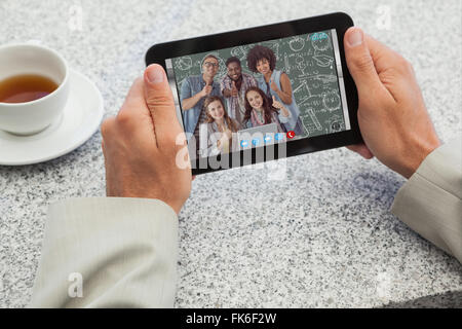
(1) Do you know how wide the beige suit sleeve at 108,254 is?
Solution: 12.2 cm
(2) Is the width of the tablet above 9 cm? Yes or no?
Solution: yes
(3) Checking: how far is the beige suit sleeve at 108,254 from my camera right now?
Solution: 68.2 cm
(4) Report the depth value at the tablet.
Solution: 77.5 cm
